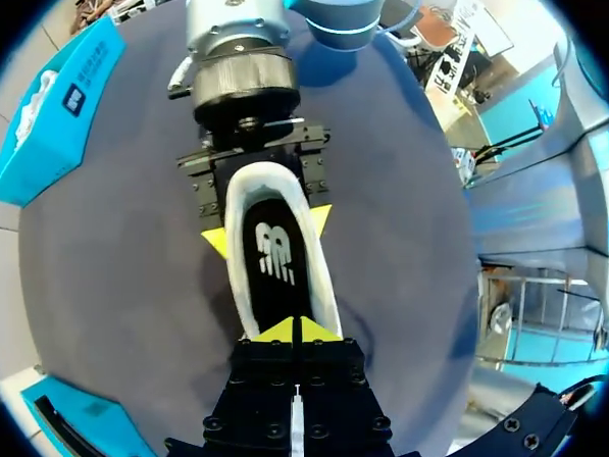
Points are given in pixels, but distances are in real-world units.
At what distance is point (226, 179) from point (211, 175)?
0.053ft

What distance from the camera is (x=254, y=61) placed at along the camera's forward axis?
0.303 feet

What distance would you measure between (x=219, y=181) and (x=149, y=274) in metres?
0.152

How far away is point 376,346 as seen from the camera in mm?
239

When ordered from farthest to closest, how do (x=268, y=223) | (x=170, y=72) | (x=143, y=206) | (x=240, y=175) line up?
(x=170, y=72) → (x=143, y=206) → (x=268, y=223) → (x=240, y=175)

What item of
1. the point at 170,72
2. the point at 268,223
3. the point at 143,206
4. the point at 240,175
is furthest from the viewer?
the point at 170,72

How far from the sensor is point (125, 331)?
0.620 feet

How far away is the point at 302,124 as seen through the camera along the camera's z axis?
0.538 ft

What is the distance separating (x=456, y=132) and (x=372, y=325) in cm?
185.2

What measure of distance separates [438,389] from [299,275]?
0.342 metres

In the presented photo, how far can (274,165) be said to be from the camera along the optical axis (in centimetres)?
12.7

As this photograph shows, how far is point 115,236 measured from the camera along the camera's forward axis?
20.5 centimetres

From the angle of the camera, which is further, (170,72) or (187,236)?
(170,72)

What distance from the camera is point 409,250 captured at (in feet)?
0.863

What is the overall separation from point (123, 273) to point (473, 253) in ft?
1.739

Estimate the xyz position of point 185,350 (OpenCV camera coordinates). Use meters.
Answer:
(-0.145, 0.147, 0.202)

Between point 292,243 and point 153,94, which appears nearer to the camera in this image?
point 292,243

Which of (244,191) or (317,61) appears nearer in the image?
(244,191)

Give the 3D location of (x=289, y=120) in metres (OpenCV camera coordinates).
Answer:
(-0.012, -0.087, 0.158)

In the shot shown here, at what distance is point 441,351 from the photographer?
9.97 inches

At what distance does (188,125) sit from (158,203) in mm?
113

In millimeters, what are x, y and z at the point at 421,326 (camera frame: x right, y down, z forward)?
(169, 139, 253)

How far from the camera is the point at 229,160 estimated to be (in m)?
0.178
